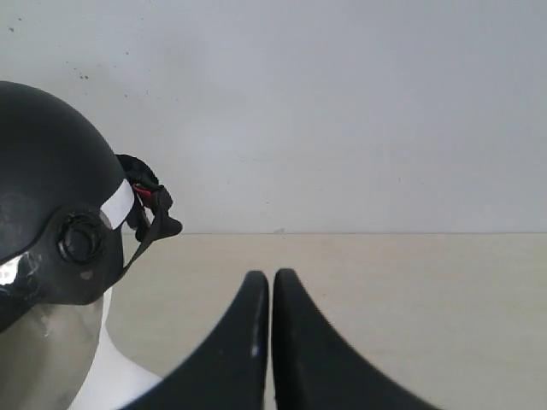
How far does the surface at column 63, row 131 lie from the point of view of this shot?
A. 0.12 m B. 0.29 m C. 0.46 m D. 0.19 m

B.

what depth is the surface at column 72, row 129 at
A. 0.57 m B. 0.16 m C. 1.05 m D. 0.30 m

D.

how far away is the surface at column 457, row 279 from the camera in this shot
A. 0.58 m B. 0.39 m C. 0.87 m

A.

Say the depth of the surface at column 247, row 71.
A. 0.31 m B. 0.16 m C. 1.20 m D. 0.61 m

D.

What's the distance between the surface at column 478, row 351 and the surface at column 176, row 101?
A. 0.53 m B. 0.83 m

A.

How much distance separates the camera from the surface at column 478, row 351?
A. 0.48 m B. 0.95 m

A.

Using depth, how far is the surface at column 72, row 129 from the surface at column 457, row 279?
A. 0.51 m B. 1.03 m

A.

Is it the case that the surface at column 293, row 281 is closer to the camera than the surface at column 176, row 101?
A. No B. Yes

B.

